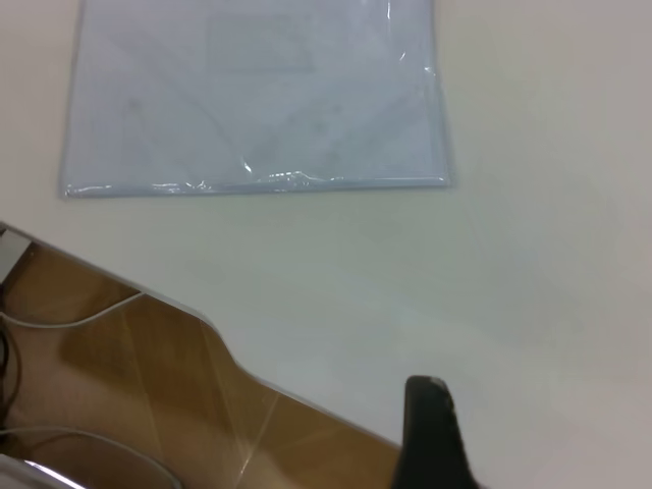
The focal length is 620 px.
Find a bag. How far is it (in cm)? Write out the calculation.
Position in the image: (256, 92)
Endpoints: (69, 98), (441, 98)
Apparent span = 441 - 69 = 372 px
Real span: about 31.8 cm
Depth = focal length * real span / apparent span = 620 * 31.8 / 372 = 53.0 cm
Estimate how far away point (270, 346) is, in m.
0.454
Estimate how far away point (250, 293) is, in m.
0.469
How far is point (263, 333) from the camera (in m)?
0.458
